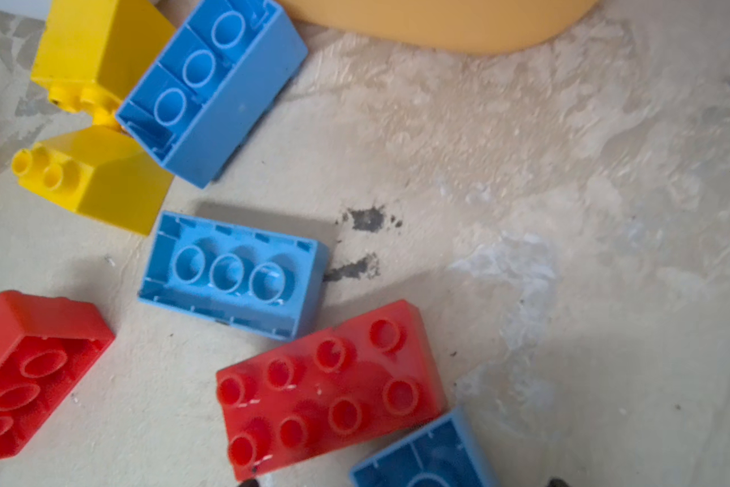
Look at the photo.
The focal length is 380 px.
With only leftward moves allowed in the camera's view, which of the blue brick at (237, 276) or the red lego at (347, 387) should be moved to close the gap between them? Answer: the red lego
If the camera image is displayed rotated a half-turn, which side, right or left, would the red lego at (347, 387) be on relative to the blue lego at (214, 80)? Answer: left
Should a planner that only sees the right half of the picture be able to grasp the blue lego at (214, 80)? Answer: no
